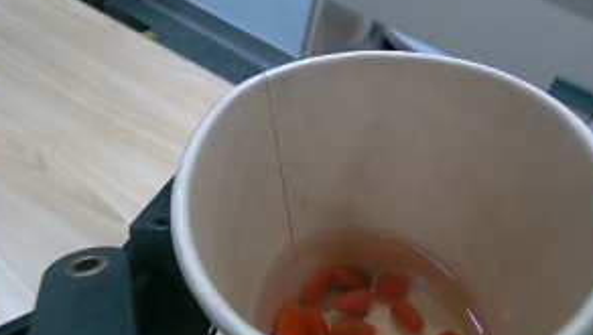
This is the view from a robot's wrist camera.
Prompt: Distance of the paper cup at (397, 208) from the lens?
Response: 12.9 centimetres

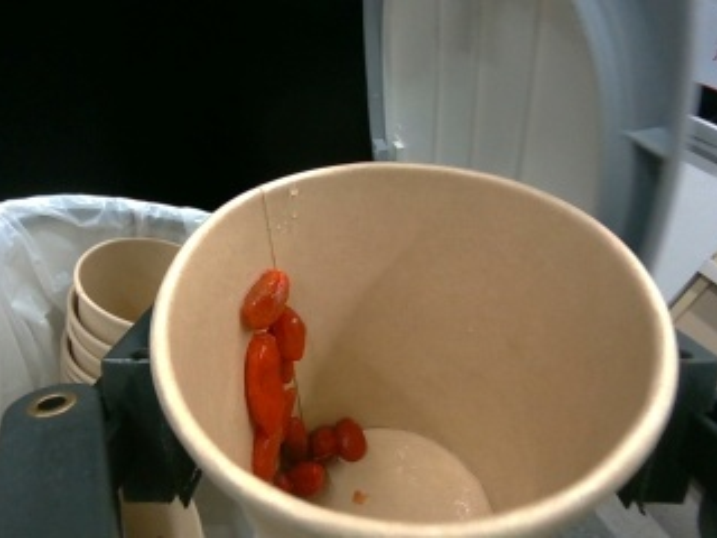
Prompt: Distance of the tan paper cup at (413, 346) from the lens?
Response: 13.3 centimetres

